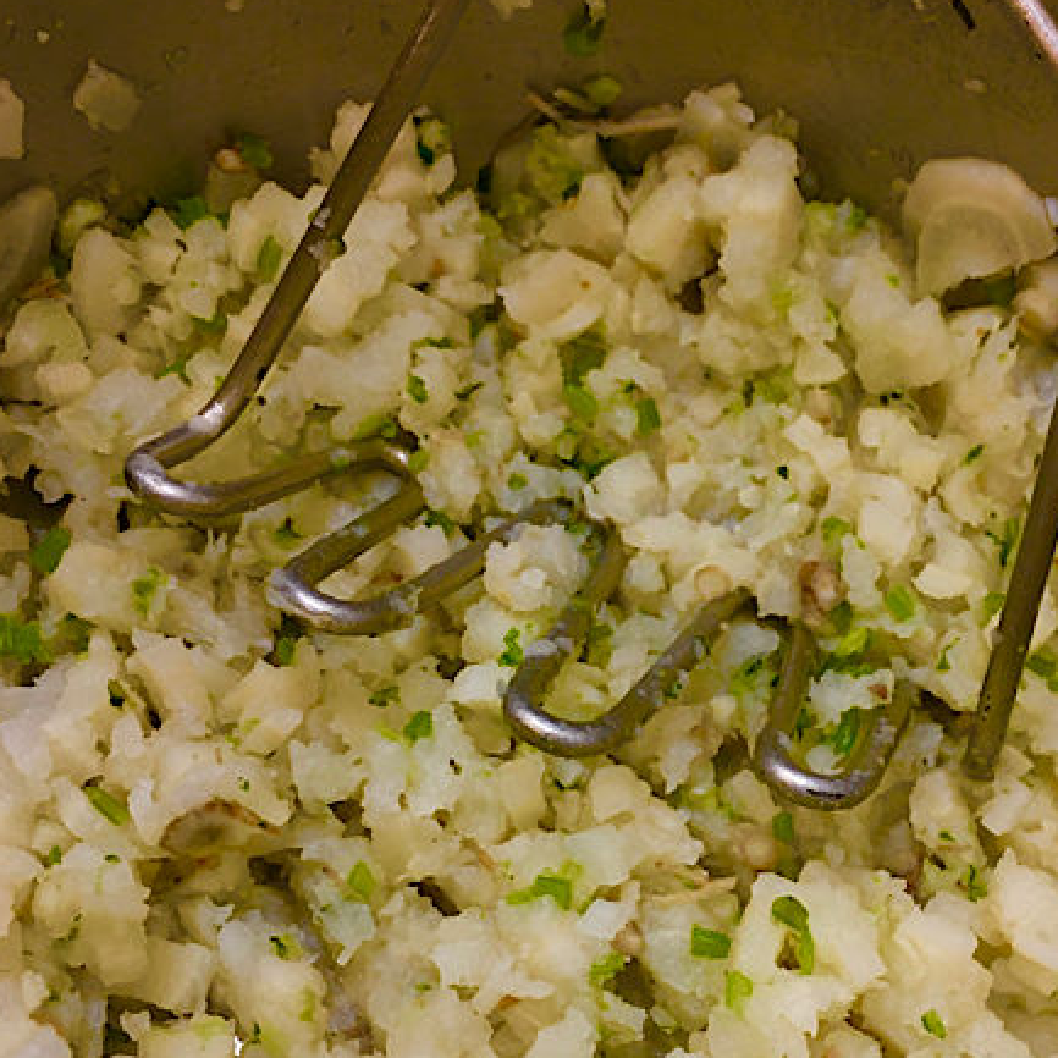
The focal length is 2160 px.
<question>From this vantage point, how far off is the chunk of white root vegetable near [973, 223]?</question>
<answer>31.2 centimeters</answer>
<question>What's the depth to the spot at [57, 150]?</question>
<answer>30.3 centimeters</answer>
<question>How far is the spot at [57, 150] located from the chunk of white root vegetable near [973, 223]?</question>
<answer>13.0 centimeters</answer>
<question>Distance of the spot at [834, 118] from the lens?</question>
<answer>32.0 centimeters</answer>
<question>what is distance of the spot at [885, 204] to the camera</question>
<answer>32.3 centimeters</answer>
